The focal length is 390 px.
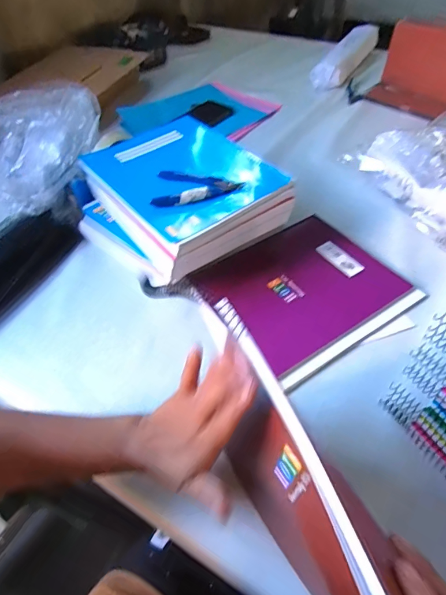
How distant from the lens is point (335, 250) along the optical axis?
0.572 metres

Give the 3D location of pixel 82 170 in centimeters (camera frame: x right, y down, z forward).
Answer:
(-21.0, -19.1, 57.9)

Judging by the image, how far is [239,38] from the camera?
1.205 meters

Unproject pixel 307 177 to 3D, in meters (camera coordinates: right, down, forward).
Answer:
(0.154, -0.218, 0.702)

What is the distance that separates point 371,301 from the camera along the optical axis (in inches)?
20.26

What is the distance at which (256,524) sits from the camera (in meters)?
0.347

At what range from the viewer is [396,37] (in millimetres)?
838

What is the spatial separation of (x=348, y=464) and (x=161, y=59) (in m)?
1.123

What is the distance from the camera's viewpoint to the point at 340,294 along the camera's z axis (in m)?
0.527

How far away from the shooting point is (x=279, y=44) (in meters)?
1.184

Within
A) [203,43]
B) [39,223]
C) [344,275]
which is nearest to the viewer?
[344,275]

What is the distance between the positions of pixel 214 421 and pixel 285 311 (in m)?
0.244

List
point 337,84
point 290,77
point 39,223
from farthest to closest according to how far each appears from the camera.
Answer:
point 290,77 → point 337,84 → point 39,223

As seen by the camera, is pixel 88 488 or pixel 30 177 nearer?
pixel 30 177

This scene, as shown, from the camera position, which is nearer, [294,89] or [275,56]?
[294,89]

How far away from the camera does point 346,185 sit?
691mm

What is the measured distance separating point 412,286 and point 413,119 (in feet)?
1.597

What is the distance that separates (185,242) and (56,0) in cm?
106.6

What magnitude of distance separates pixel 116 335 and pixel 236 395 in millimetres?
277

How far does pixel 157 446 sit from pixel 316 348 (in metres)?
0.232

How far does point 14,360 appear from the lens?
492mm

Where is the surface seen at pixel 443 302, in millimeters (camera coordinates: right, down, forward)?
(294, 7, 516)

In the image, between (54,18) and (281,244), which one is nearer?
(281,244)
